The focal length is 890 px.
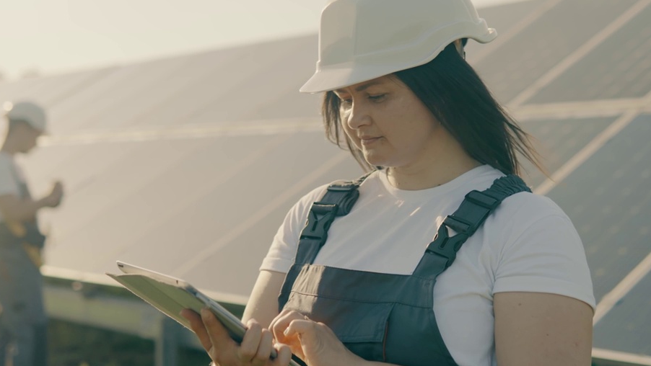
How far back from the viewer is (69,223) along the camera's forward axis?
8089mm

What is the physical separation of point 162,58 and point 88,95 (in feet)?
3.71

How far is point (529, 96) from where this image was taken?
617 cm

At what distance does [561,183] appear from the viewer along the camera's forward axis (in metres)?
4.85

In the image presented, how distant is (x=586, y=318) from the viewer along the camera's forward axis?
5.95 ft

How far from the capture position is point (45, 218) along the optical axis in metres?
8.56

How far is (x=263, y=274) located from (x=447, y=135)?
62 cm

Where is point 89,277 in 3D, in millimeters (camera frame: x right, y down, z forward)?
(-1717, 685, 6651)

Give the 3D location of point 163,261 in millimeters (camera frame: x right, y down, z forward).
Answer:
(-1137, 554, 6379)

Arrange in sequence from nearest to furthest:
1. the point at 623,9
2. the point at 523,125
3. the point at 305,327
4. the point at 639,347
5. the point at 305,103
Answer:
the point at 305,327
the point at 639,347
the point at 523,125
the point at 623,9
the point at 305,103

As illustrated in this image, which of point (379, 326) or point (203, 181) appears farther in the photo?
point (203, 181)

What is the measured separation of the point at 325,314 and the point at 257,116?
21.1 ft

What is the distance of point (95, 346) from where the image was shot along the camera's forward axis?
8.47 metres

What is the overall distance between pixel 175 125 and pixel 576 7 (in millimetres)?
4247

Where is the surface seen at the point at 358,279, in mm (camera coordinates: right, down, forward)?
(77, 226, 2093)

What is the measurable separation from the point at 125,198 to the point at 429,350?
21.0 feet

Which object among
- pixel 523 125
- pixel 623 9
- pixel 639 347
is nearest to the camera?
pixel 639 347

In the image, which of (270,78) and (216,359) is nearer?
(216,359)

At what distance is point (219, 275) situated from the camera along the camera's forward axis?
5.63 metres

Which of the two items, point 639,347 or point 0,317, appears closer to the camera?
point 639,347

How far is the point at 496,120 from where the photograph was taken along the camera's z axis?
2185 mm

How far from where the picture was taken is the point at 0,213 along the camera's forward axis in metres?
5.89

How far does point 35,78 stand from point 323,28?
1415 cm
